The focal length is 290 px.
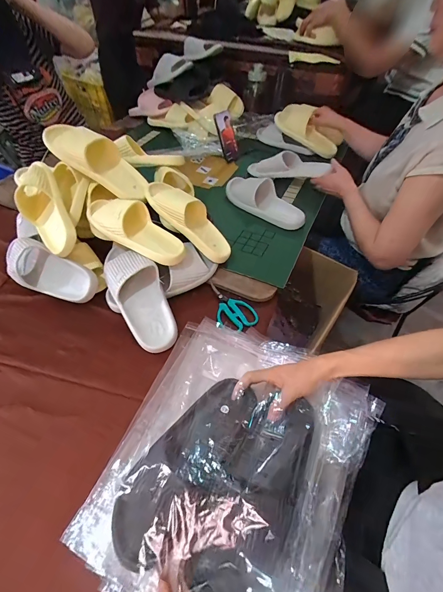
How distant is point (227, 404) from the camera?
47.2 centimetres

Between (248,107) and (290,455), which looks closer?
(290,455)

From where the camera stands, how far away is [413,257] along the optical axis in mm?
811

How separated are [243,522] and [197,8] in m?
2.032

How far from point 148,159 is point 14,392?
2.083ft

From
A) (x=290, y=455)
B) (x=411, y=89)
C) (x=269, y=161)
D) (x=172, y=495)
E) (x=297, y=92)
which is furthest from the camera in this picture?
(x=411, y=89)

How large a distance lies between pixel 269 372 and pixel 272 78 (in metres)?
1.214

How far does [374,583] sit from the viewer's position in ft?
1.050

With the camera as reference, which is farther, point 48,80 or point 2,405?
point 48,80

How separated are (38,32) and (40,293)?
3.593 ft

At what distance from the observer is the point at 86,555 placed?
0.378 m

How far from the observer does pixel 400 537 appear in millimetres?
299

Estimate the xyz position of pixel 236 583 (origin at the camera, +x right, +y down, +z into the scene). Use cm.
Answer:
(1.8, 33.8, 34.1)

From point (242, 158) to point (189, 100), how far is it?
0.359 m

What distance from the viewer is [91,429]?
505mm

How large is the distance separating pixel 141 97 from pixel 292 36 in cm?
72.7

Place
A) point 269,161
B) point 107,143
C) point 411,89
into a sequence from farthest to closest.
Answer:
point 411,89 → point 269,161 → point 107,143

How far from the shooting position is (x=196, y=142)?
42.70 inches

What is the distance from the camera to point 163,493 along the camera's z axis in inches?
14.61

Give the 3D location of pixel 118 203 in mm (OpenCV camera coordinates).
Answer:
(-235, -210, 660)

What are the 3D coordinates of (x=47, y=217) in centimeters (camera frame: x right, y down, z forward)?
(-41.3, -18.6, 68.5)

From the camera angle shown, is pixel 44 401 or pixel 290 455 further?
pixel 44 401

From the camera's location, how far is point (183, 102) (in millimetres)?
1238
